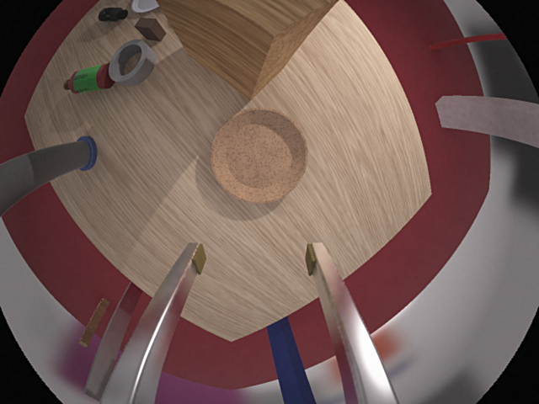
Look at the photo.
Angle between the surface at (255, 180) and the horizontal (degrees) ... 0
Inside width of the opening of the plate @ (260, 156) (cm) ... 19.0
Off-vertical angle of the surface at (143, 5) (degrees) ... 88
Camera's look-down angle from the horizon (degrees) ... 68
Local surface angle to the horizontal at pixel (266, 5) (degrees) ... 0
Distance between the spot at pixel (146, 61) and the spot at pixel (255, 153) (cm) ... 31.7
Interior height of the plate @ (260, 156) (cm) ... 1.7
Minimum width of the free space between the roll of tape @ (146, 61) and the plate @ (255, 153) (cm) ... 22.1
